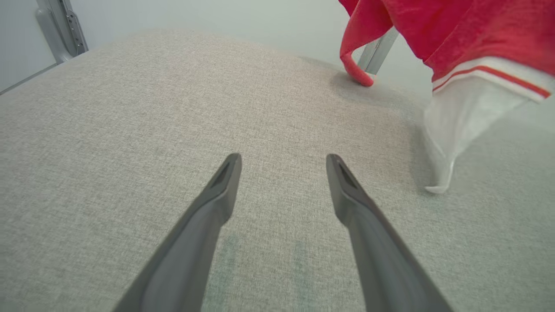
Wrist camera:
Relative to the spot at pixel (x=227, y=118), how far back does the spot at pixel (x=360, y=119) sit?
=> 0.047 m.
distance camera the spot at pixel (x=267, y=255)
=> The spot at pixel (x=267, y=255) sits about 0.141 m away.
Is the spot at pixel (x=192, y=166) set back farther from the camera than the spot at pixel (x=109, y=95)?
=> Nope
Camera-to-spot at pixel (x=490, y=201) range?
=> Estimated at 0.211 m.
